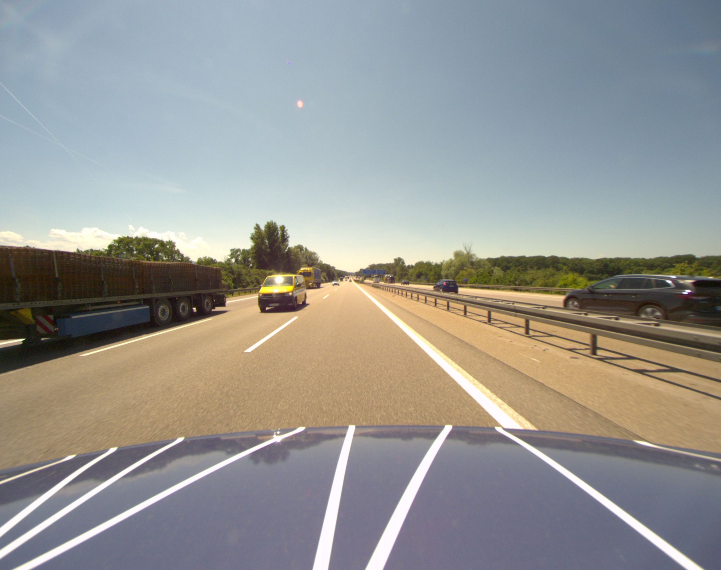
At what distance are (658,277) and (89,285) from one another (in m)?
37.6

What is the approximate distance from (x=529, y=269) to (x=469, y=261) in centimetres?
3735

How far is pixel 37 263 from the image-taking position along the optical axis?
625cm

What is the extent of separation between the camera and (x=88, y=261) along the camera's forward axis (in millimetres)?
7550

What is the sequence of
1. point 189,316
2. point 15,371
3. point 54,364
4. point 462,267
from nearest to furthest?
point 15,371 < point 54,364 < point 189,316 < point 462,267

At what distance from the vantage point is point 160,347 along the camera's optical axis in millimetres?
7496

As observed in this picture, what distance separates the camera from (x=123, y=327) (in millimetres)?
8505

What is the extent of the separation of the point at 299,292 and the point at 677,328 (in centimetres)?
1438

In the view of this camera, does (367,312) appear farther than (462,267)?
No

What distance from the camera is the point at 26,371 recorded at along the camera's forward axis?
18.6ft

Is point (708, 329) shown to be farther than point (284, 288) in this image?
No

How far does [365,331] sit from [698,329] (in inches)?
324

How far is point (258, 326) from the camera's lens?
10.5 meters

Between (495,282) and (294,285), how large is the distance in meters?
42.4

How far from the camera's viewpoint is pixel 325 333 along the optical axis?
8760 millimetres

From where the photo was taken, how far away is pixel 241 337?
8.49m

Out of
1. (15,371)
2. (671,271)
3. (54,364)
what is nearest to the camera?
(15,371)

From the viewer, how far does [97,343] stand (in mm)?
8349

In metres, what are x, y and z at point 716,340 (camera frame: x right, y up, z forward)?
(9.18, -1.44, 7.65)

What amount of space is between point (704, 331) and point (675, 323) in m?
0.65

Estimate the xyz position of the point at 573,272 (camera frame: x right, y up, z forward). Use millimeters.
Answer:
(24649, 1435, 33789)

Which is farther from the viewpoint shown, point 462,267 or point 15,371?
point 462,267

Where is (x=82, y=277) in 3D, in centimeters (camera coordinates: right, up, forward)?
(-733, 21, 731)
